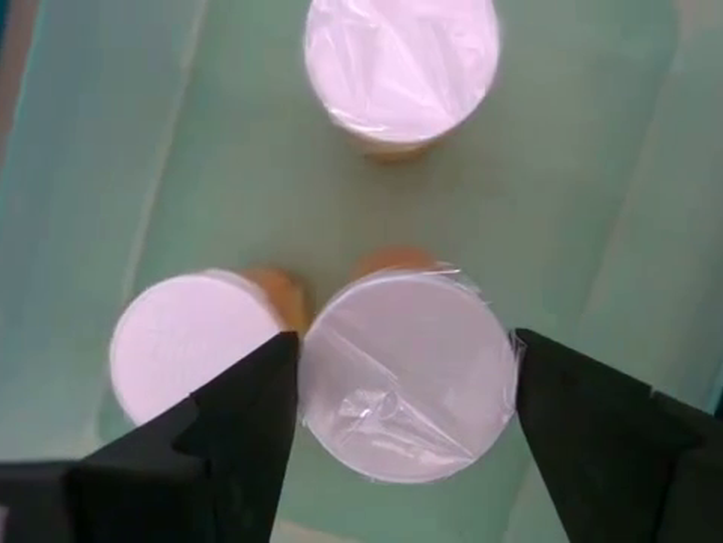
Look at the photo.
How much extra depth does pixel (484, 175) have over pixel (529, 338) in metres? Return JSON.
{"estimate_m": 0.072}
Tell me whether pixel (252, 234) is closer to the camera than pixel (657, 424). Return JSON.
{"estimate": false}
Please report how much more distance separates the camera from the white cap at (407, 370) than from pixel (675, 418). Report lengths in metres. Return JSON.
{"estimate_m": 0.028}
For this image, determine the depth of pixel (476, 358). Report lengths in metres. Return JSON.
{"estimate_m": 0.093}
